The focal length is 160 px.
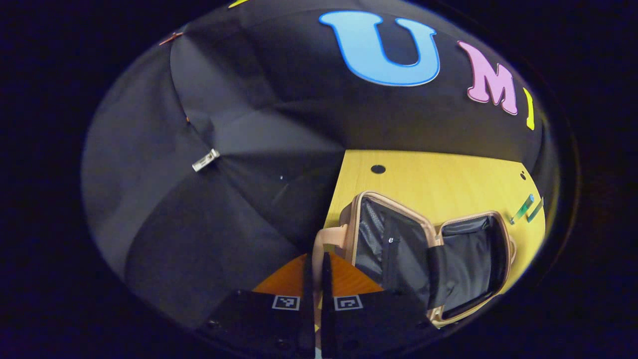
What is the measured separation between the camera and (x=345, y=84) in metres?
0.361

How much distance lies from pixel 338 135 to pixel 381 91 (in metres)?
0.260

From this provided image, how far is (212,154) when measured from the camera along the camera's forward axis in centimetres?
36.5

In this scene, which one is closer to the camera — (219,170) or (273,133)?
(219,170)

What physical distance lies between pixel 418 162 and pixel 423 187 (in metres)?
0.145

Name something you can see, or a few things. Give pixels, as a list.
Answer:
- pale handle [324, 240]
- suitcase [433, 254]

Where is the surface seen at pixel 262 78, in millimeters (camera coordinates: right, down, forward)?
(-176, -352, 357)

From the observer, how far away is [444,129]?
1.389ft

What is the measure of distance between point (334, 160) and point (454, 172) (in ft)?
1.684

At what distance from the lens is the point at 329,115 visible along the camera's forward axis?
491 millimetres

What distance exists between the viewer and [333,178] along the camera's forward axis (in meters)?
0.714

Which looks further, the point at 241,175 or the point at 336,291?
the point at 241,175

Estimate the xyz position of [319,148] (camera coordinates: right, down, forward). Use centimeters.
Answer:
(-1.3, -15.3, 61.5)

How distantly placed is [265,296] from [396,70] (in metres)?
0.502

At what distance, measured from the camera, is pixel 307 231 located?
694mm

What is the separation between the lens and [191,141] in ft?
1.097

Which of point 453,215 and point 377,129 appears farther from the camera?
point 377,129

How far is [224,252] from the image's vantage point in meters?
0.375
